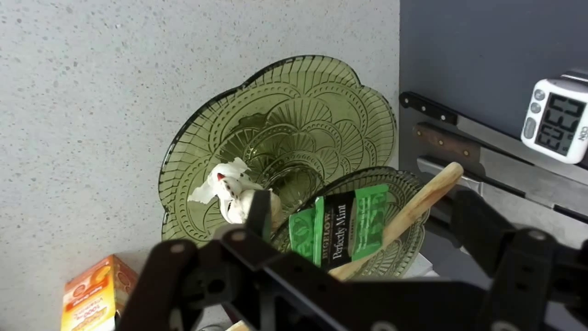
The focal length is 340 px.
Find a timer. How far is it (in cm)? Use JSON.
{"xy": [554, 134], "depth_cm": 35.1}
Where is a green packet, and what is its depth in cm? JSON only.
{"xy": [337, 228], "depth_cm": 26.9}
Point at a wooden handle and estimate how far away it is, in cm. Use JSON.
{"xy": [439, 138], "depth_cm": 51.0}
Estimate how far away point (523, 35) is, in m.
0.364
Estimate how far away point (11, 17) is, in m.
0.299
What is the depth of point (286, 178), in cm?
38.9
